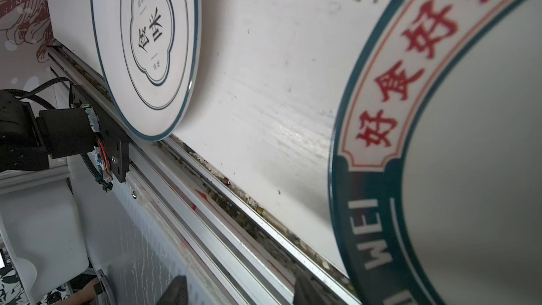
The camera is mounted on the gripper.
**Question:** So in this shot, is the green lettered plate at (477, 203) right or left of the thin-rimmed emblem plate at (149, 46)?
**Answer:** right

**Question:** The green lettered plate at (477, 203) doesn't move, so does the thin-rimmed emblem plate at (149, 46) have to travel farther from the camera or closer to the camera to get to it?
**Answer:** closer

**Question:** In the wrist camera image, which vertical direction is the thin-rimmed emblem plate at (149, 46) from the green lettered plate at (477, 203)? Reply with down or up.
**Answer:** up

